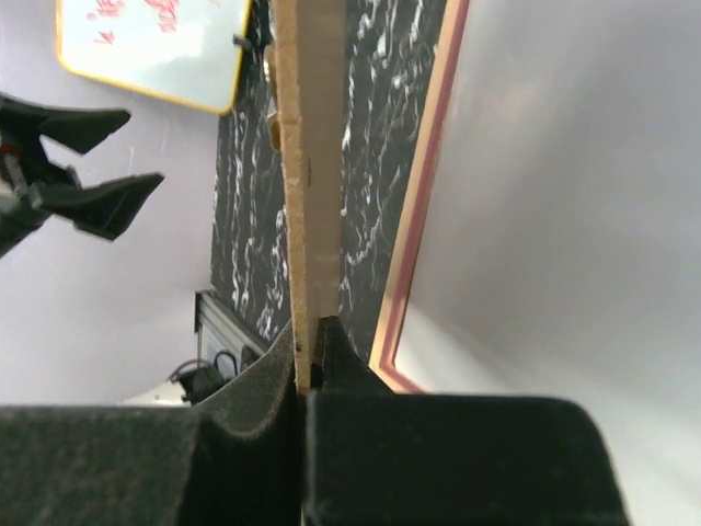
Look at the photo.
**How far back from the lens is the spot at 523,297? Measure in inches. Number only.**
16.0

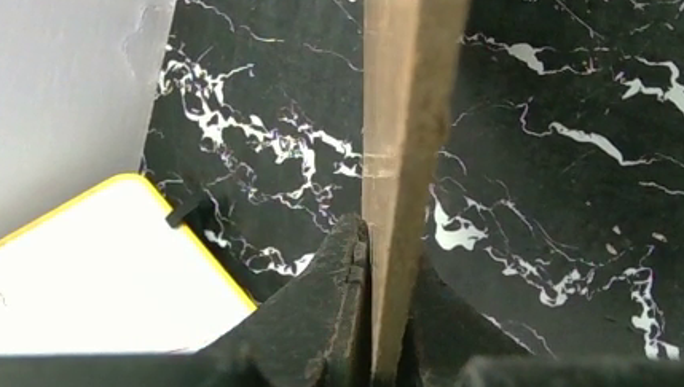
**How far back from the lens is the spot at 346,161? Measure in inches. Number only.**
20.3

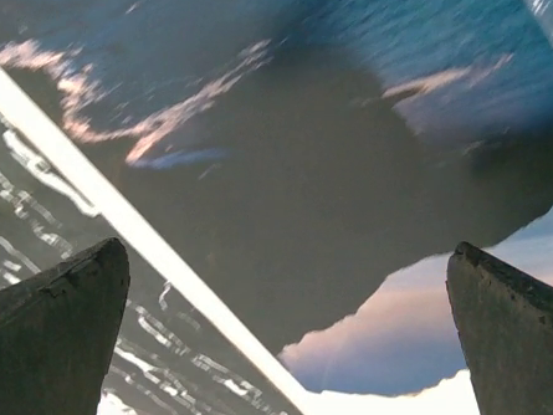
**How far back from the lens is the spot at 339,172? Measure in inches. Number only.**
6.7

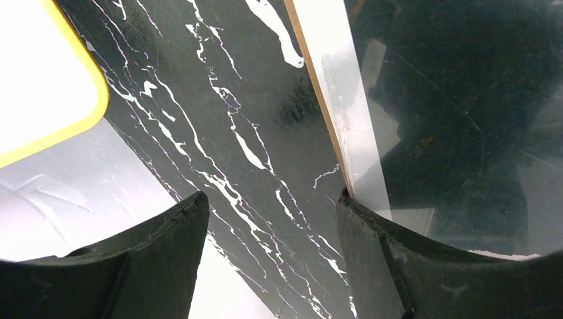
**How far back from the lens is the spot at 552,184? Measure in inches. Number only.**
3.4

